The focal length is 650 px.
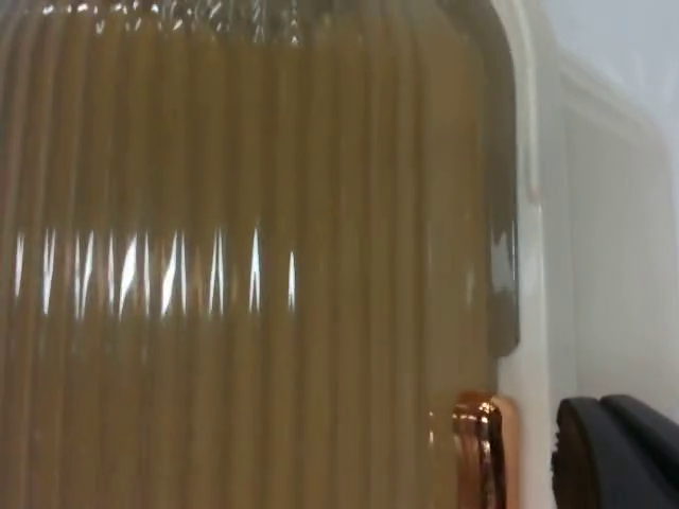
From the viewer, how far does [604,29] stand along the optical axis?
29.6 centimetres

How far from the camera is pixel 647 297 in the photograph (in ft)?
0.806

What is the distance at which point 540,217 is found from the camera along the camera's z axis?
16.6cm

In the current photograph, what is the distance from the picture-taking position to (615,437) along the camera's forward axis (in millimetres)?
125

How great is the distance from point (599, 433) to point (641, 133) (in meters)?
0.179

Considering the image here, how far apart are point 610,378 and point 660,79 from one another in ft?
0.453

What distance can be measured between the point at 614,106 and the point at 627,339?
96 mm

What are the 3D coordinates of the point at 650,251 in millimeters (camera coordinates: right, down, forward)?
(118, -6, 251)

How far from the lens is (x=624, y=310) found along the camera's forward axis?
0.227 meters

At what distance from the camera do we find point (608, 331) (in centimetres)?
21.5

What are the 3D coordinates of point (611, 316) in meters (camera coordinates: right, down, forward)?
(0.089, 0.017, 0.218)

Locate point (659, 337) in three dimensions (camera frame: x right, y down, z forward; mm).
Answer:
(121, 27, 252)

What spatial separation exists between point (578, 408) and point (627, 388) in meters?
0.103

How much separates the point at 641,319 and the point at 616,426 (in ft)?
0.407

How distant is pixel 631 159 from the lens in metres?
0.248

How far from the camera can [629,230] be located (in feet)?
0.777

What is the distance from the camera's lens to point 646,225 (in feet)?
0.822

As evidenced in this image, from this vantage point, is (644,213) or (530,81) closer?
(530,81)
